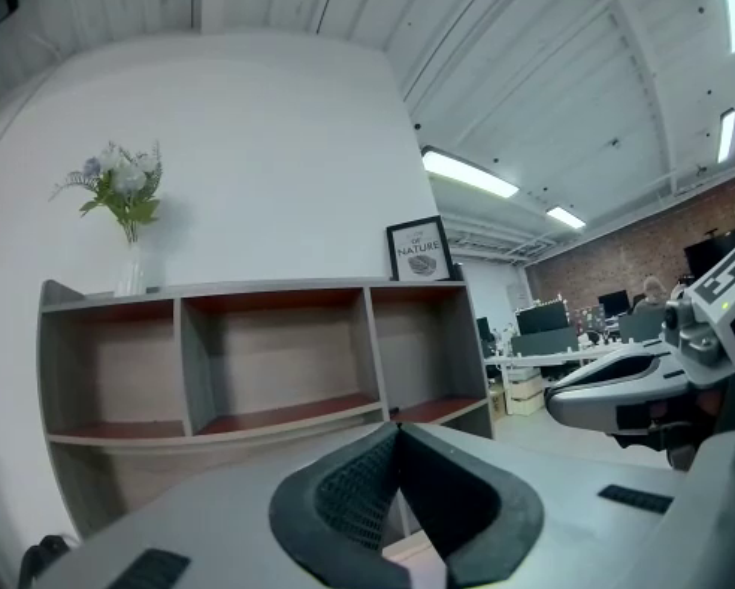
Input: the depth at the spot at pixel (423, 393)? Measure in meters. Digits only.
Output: 0.544
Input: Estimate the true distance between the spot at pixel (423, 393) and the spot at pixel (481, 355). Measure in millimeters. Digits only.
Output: 184
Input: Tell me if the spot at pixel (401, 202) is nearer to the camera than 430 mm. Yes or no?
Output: No
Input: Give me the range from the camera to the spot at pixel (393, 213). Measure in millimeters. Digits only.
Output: 711
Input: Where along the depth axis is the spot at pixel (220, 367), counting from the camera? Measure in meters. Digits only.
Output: 0.425
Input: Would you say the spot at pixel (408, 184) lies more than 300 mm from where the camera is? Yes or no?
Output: Yes
